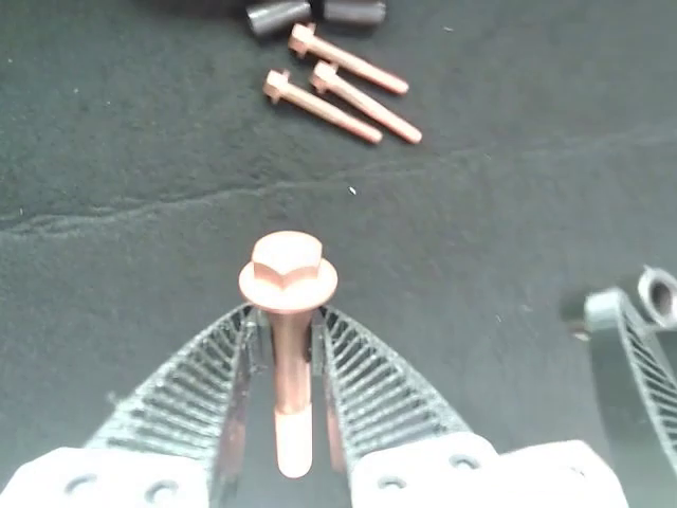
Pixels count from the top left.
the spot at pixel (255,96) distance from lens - 0.297 m
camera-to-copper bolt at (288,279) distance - 0.114 m
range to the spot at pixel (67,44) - 0.281 m
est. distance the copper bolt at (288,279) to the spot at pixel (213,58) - 0.225 m
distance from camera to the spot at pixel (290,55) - 0.296 m
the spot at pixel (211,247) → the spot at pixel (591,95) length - 0.274 m
